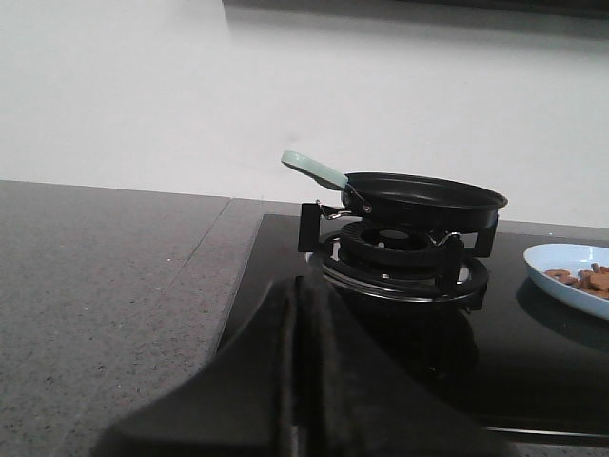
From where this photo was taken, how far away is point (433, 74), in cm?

Close to 70.3cm.

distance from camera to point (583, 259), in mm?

541mm from the camera.

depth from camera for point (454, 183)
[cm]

It's about 52.6cm away.

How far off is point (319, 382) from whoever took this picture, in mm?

About 82mm.

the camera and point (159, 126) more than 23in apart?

Yes

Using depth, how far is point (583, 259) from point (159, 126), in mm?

Roughly 605mm.

